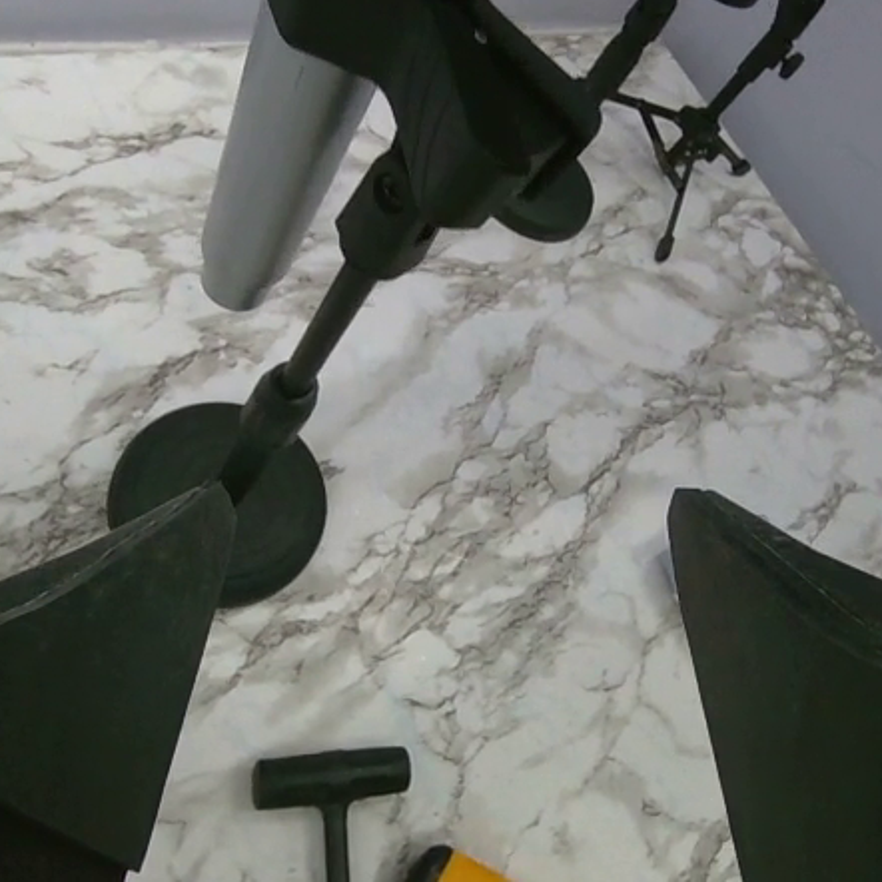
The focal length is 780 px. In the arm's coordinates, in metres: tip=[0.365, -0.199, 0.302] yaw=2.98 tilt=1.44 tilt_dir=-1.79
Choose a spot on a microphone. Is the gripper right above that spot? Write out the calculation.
Microphone: at (298, 104)
Spot straight below the gripper: (228, 738)
Error right in the picture ≈ -0.043 m (as if seen from straight overhead; perspective puts the point's pixel right of the landing spot)
Error up in the picture ≈ 0.101 m
Picture right, in the arm's axes = (cos(yaw), sin(yaw)) = (cos(2.98), sin(2.98)) = (-0.987, 0.161)
Picture up, in the arm's axes = (-sin(yaw), cos(yaw)) = (-0.161, -0.987)
Move = error right × picture right + error up × picture up = -0.043 × (-0.987, 0.161) + 0.101 × (-0.161, -0.987) = (0.026, -0.107) m
Goal = tip + move = (0.365, -0.199) + (0.026, -0.107) = (0.391, -0.306) m
Length of the move = √(0.026² + (-0.107)²) = 0.110 m
Lined up (within 0.02 m)? 0.110 ≥ 0.02, so no
